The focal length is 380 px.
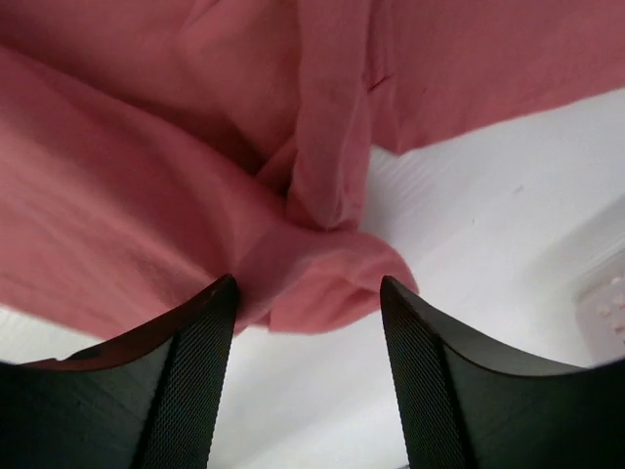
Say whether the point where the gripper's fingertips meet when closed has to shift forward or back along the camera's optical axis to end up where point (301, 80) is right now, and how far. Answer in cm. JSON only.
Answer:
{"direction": "back", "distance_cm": 2.2}

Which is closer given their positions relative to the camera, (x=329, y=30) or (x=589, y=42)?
(x=329, y=30)

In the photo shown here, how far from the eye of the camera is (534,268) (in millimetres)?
242

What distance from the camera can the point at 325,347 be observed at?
0.911ft

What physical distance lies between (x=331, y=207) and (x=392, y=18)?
7.4 cm

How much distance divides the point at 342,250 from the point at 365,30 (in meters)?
0.07

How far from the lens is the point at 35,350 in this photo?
254 mm

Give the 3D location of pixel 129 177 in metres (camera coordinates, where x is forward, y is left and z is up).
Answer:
(0.138, 0.067, 0.021)

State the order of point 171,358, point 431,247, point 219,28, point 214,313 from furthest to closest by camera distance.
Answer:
point 431,247 > point 219,28 > point 214,313 > point 171,358

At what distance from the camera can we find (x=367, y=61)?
14.4cm

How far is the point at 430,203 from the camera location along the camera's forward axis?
0.671 feet

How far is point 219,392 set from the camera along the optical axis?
4.61 inches

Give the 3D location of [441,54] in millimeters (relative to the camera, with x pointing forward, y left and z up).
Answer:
(155, -52, 73)

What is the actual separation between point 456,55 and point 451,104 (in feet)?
0.07

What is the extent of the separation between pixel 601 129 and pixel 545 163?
28mm

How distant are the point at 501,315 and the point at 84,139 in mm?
270

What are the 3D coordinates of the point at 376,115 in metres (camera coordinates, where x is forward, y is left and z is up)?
(0.161, -0.026, 0.050)

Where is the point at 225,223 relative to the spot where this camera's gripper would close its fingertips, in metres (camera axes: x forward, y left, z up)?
(-0.006, 0.031, 0.022)

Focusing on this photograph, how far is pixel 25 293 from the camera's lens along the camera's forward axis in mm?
216

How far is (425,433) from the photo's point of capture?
9.0 cm

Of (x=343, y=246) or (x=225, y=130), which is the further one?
(x=225, y=130)

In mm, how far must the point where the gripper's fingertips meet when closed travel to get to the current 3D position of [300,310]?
44

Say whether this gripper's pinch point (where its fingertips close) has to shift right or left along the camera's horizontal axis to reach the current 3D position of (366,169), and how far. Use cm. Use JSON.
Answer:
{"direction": "right", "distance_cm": 2.4}

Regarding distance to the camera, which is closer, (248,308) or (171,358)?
(171,358)

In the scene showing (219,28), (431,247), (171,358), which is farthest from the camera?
(431,247)

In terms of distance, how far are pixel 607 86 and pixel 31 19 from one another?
0.23m

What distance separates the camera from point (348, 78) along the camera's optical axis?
0.12 metres
